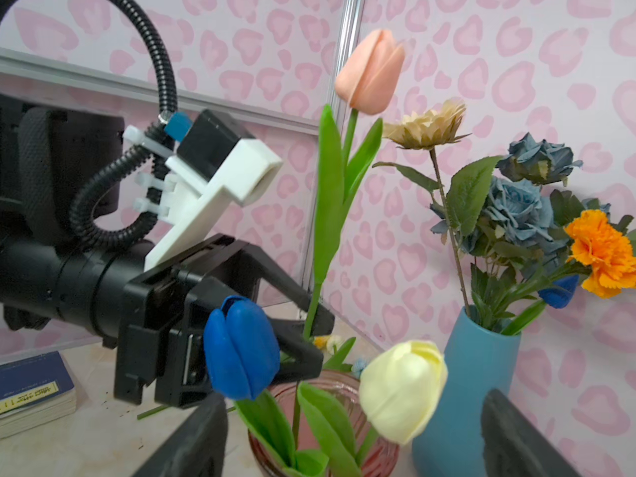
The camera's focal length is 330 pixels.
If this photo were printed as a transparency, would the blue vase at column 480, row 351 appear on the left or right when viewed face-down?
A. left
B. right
A
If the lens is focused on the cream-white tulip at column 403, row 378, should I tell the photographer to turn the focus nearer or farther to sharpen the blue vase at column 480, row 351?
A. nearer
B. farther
B
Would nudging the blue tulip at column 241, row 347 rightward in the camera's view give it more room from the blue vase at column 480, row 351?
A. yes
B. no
B
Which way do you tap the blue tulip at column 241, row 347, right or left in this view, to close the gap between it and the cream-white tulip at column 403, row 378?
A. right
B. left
A
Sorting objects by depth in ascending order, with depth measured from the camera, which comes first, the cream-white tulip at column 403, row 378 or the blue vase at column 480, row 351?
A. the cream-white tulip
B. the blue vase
A
